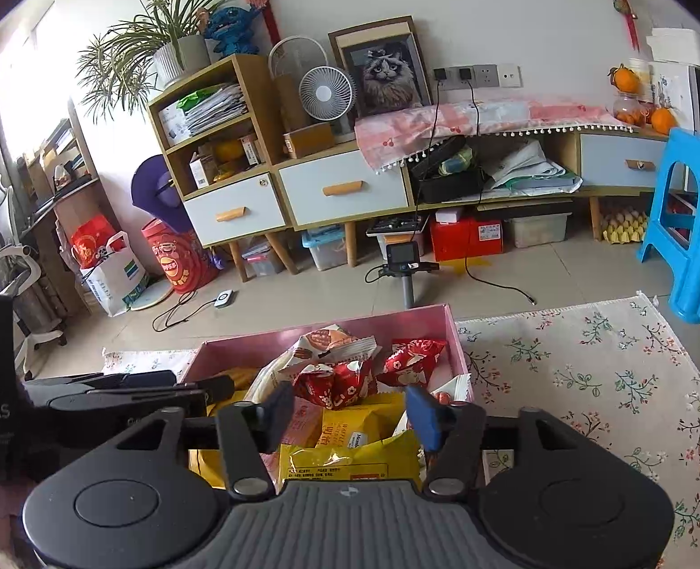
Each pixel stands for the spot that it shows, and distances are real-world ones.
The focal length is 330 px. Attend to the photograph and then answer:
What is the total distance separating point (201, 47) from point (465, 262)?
1.183m

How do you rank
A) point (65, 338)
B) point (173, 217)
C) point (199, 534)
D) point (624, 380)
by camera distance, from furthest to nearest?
point (65, 338), point (173, 217), point (624, 380), point (199, 534)

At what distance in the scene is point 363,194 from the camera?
3.198 ft

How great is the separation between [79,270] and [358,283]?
1.546 m

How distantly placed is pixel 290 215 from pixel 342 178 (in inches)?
8.53

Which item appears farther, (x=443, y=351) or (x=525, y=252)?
(x=525, y=252)

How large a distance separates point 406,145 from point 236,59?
0.575 m

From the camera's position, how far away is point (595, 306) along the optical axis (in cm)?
28.1

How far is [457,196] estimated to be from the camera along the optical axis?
914 mm

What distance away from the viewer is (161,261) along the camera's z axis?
1.298 metres

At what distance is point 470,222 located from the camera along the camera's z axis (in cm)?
96.1

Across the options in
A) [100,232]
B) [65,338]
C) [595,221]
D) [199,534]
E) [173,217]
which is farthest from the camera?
[65,338]

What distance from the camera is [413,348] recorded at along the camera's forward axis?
0.850 feet

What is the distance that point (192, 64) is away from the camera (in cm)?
85.6

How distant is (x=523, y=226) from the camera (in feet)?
3.112

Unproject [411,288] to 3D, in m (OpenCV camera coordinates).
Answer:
(0.164, 0.009, 0.878)

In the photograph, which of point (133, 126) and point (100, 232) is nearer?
point (133, 126)

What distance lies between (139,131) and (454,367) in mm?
1617

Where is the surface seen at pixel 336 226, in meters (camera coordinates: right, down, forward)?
(-0.047, -0.197, 1.119)

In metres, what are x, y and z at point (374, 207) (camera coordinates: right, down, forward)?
(0.073, -0.235, 0.994)

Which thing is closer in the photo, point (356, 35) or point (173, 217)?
point (356, 35)

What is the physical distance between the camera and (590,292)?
2.439ft

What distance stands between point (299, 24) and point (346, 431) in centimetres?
127.6
